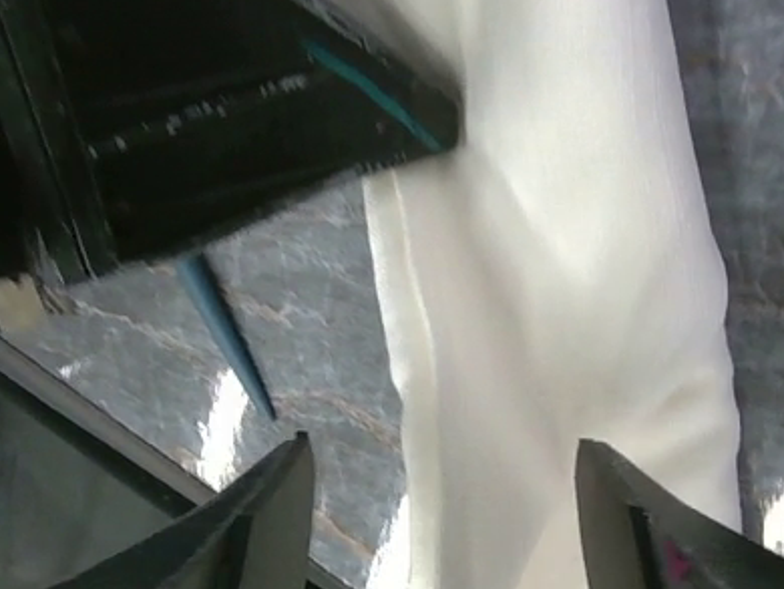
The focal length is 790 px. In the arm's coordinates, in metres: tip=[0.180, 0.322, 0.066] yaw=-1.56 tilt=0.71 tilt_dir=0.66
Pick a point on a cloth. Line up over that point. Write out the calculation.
Cloth: at (549, 262)
Where the gripper would land: (528, 388)
Error right in the image ≈ 0.004 m
Error up in the image ≈ 0.031 m
Image right, in the arm's axes = (cos(yaw), sin(yaw)) = (cos(-1.56), sin(-1.56)) = (0.011, -1.000)
Image up, in the arm's axes = (-sin(yaw), cos(yaw)) = (1.000, 0.011)
Move = error right × image right + error up × image up = 0.004 × (0.011, -1.000) + 0.031 × (1.000, 0.011) = (0.031, -0.004) m
Target = tip + move = (0.180, 0.322) + (0.031, -0.004) = (0.211, 0.318) m
Length of the move = √(0.031² + (-0.004)²) = 0.031 m
Lined up to begin with (within 0.02 m)? 0.031 ≥ 0.02, so no
